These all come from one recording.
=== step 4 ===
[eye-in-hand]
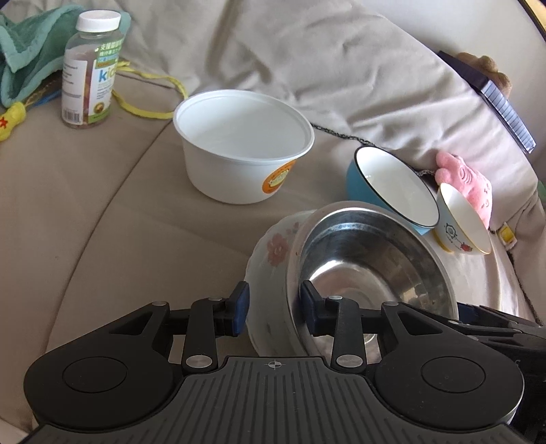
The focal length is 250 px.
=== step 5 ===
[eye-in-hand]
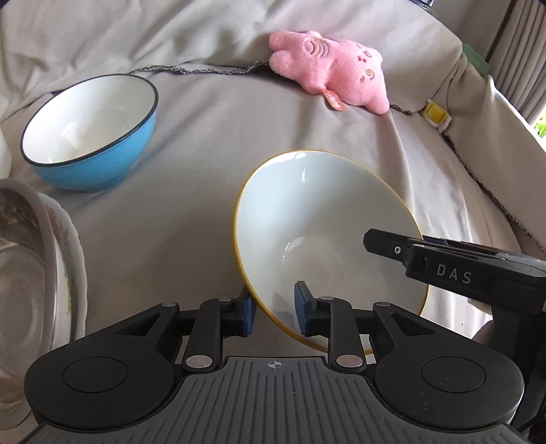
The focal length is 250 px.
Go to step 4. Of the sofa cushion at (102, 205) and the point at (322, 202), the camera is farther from the point at (322, 202).
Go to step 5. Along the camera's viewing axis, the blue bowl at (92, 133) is 20.0 cm out.
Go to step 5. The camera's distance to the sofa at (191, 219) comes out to 20.9 cm.
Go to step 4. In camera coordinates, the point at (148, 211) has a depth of 23.7 cm.
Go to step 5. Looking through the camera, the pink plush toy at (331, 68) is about 36.4 cm away.
